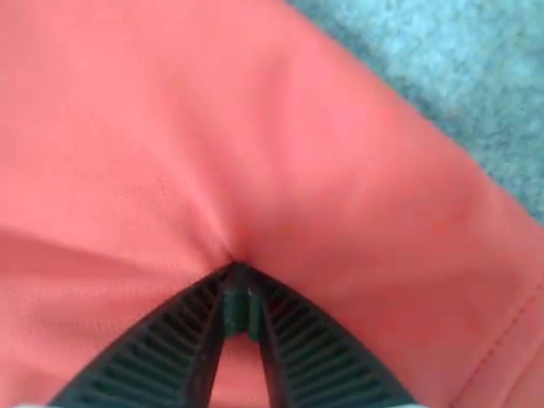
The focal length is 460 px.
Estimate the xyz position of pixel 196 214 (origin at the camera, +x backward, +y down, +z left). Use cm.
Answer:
(-11.1, 0.2, 1.8)

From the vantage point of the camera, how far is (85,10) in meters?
0.10

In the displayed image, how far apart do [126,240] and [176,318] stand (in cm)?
2.6

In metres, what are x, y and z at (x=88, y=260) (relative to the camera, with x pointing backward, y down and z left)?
(-0.115, 0.014, 0.046)

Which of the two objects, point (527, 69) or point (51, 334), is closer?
point (527, 69)

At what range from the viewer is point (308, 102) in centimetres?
10.0

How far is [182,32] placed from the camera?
9.6 cm

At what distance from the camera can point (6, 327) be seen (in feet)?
0.40

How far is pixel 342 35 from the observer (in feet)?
0.32

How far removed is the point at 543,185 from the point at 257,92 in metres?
0.07

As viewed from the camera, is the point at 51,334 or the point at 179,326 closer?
the point at 179,326

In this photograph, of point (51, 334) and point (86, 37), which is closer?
point (86, 37)

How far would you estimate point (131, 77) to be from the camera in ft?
0.33

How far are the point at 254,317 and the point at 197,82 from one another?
2.21 inches

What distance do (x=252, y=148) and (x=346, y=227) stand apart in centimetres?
2.9

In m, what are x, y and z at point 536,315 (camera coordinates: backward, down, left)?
(-0.112, 0.027, -0.065)

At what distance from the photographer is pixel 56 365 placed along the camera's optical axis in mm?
124

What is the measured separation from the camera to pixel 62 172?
0.355ft

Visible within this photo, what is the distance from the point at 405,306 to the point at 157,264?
0.06 meters

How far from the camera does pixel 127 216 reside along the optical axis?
0.11m

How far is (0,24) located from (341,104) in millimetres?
74
